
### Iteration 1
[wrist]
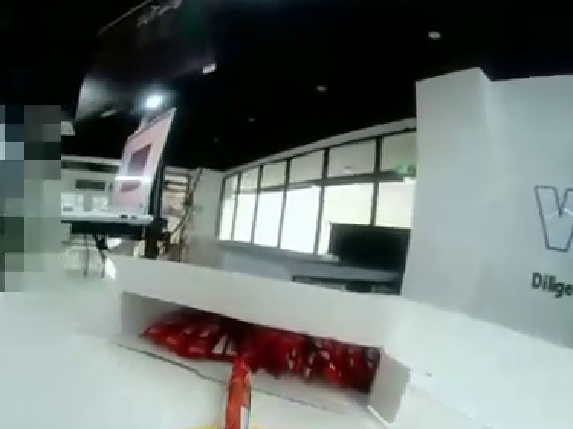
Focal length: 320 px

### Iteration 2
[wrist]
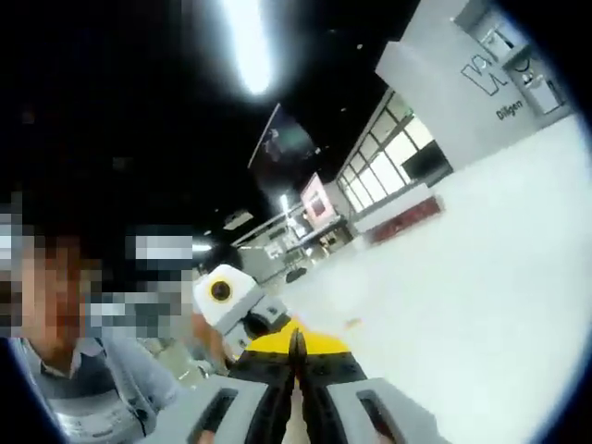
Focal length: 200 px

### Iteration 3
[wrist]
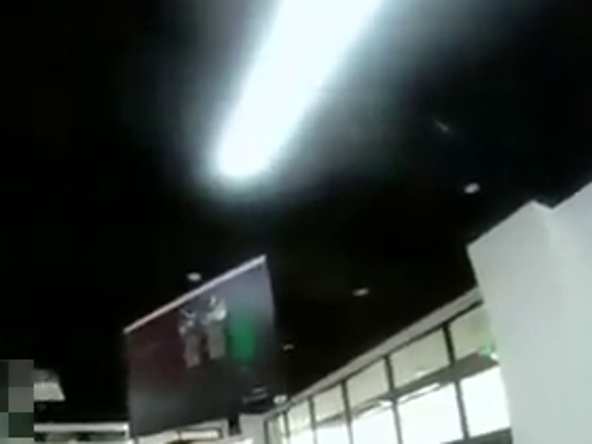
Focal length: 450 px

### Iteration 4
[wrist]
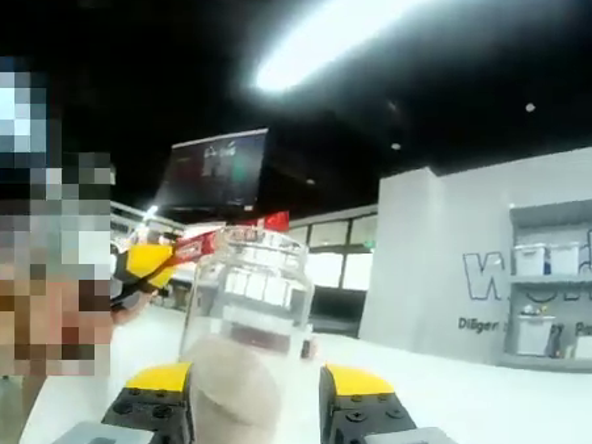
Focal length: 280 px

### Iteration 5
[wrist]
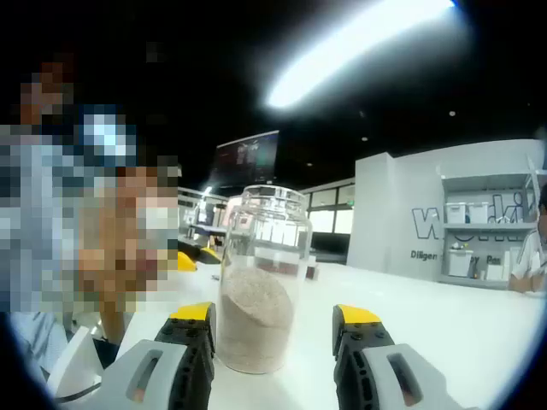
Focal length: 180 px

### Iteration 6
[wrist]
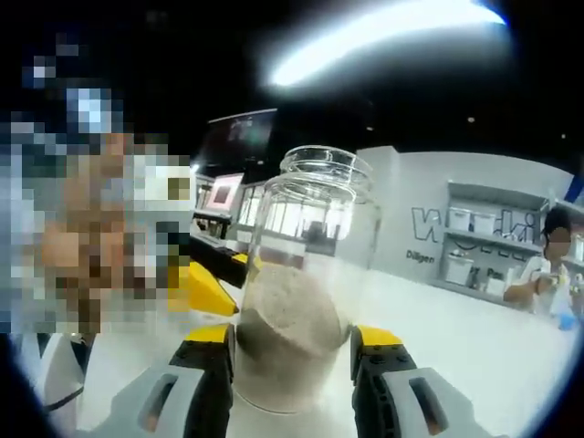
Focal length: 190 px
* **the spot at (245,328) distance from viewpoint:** 3.9 inches
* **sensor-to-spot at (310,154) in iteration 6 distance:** 3.8 inches
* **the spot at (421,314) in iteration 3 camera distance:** 163.0 inches
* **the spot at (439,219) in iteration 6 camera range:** 81.5 inches
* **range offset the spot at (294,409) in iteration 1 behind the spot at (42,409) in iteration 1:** 2.8 inches
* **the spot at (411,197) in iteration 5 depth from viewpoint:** 85.4 inches
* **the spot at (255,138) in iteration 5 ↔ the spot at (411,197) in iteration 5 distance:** 96.9 inches
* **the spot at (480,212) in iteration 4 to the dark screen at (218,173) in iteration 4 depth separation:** 51.2 inches
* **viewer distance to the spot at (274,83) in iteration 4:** 81.9 inches
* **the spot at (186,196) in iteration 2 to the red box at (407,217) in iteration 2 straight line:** 129.2 inches
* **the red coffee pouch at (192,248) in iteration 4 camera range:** 9.0 inches
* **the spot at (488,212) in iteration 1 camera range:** 79.9 inches
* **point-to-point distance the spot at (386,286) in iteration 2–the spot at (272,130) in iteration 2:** 38.4 inches
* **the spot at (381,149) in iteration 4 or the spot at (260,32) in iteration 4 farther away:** The spot at (381,149) in iteration 4
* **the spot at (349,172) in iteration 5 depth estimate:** 145.5 inches
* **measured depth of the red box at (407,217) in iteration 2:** 18.4 inches
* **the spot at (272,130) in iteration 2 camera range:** 36.5 inches
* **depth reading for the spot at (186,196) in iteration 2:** 112.1 inches
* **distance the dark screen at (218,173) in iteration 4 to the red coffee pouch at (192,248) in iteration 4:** 37.2 inches
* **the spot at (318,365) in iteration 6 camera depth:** 3.6 inches
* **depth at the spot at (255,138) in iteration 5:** 43.3 inches
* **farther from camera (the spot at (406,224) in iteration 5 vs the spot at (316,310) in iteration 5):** The spot at (406,224) in iteration 5
